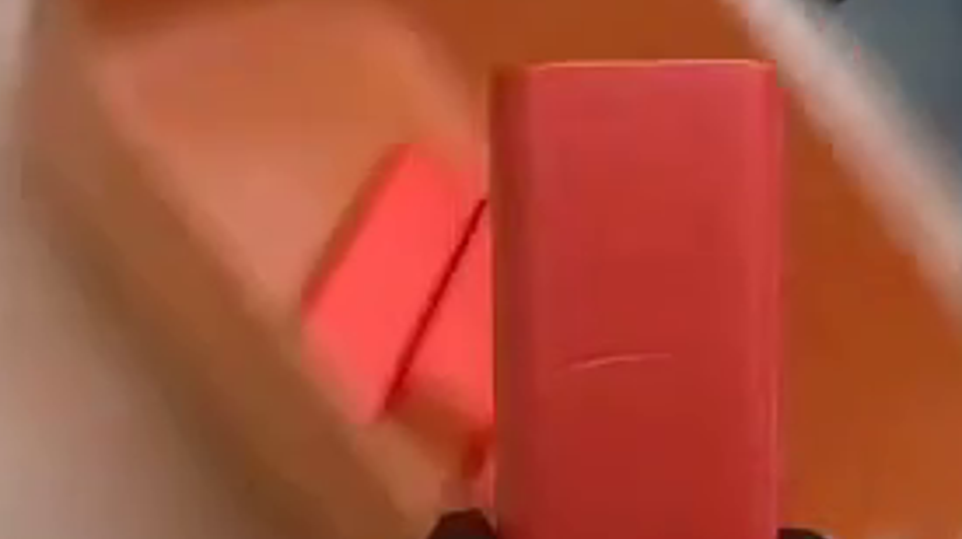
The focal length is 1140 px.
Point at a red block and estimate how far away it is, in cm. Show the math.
Position in the image: (638, 141)
Opposite edges: (498, 495), (774, 495)
Size in pixels = 774 − 498 = 276 px
Real size ≈ 2.2 cm
Distance = focal length × real size / size in pixels = 1140 × 2.2 / 276 = 9.1 cm
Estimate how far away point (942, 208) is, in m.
0.46
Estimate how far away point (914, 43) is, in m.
2.40
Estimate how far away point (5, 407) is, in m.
0.20
